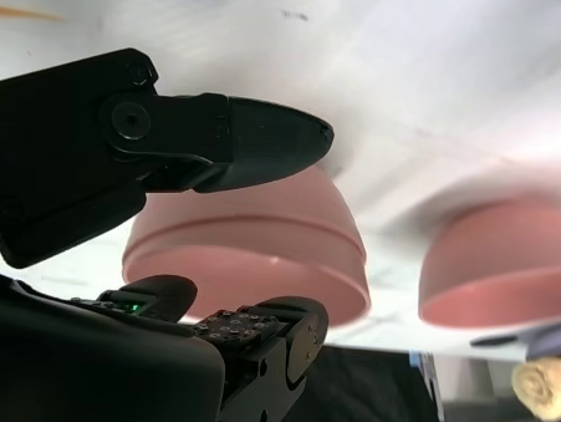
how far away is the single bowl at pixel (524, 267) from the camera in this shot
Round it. ~0.28 m
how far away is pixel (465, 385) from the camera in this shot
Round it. ~1.53 m
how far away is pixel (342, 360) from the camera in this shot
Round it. ~0.88 m
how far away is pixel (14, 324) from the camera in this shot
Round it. ~0.06 m
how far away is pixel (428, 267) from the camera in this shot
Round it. ~0.34 m
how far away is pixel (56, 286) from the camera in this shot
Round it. ~0.43 m
